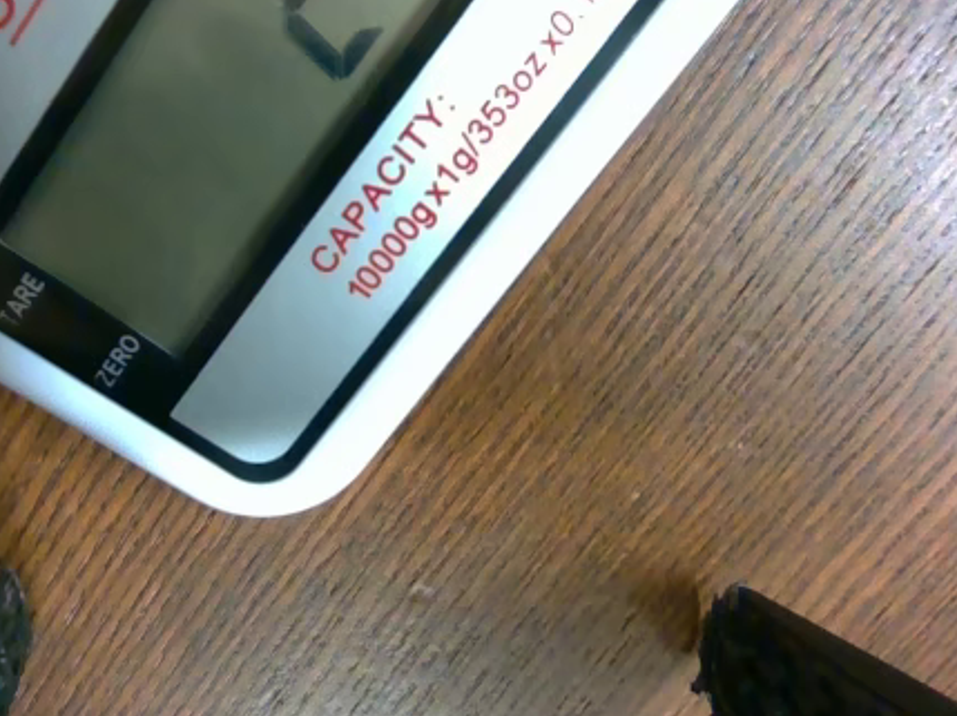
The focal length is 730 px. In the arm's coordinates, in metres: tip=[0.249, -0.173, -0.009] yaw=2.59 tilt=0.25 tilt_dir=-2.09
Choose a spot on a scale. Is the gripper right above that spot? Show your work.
Scale: pixel (195, 181)
Where the gripper would land: (372, 604)
Error right in the image ≈ -0.017 m
Error up in the image ≈ 0.056 m
Image right, in the arm's axes = (cos(yaw), sin(yaw)) = (cos(2.59), sin(2.59)) = (-0.852, 0.524)
Image up, in the arm's axes = (-sin(yaw), cos(yaw)) = (-0.524, -0.852)
Move = error right × image right + error up × image up = -0.017 × (-0.852, 0.524) + 0.056 × (-0.524, -0.852) = (-0.015, -0.057) m
New position = tip + move = (0.249, -0.173) + (-0.015, -0.057) = (0.234, -0.230) m
Length of the move = √((-0.015)² + (-0.057)²) = 0.059 m
Lined up (within 0.02 m)? 0.059 ≥ 0.02, so no
